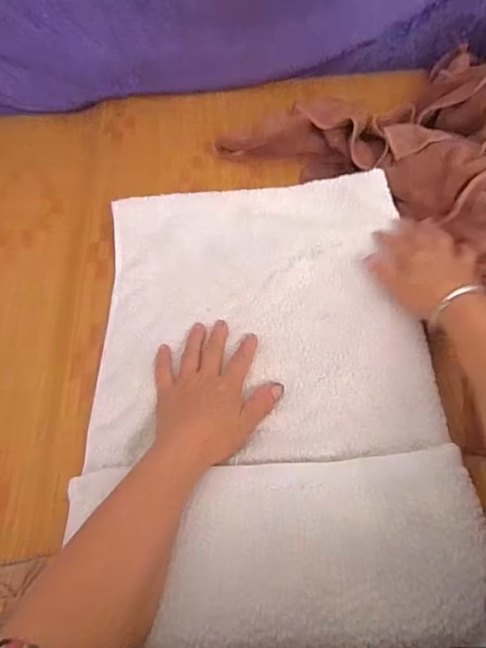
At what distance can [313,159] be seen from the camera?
0.68m

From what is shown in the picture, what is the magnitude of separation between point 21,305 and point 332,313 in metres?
0.40

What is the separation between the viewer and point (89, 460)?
45.9 cm

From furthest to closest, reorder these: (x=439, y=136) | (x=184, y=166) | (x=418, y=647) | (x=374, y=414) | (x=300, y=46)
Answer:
(x=300, y=46) → (x=184, y=166) → (x=439, y=136) → (x=374, y=414) → (x=418, y=647)

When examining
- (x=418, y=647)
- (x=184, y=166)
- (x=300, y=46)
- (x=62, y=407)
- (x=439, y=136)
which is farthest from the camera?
(x=300, y=46)

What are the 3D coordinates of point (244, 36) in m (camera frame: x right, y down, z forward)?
(0.004, -0.442, 0.781)

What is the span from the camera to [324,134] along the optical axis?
670 mm

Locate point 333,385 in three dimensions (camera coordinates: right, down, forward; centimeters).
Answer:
(9.2, 6.2, 48.4)

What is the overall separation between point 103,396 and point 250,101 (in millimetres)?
533

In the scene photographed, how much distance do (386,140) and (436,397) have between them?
0.34m

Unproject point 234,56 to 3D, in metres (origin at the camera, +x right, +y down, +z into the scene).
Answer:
(-0.011, -0.419, 0.795)

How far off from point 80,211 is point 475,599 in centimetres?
64.9

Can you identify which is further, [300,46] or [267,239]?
[300,46]

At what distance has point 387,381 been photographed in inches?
18.73

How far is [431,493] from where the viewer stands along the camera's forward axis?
1.286 feet

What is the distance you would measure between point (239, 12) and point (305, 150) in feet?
0.85

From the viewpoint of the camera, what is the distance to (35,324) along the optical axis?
2.055ft

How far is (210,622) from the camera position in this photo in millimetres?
360

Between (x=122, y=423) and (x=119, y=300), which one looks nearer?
(x=122, y=423)

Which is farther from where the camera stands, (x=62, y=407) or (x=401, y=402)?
(x=62, y=407)

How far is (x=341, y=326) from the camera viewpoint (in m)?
0.52

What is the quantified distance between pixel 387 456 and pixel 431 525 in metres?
0.07

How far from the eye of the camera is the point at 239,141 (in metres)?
0.70
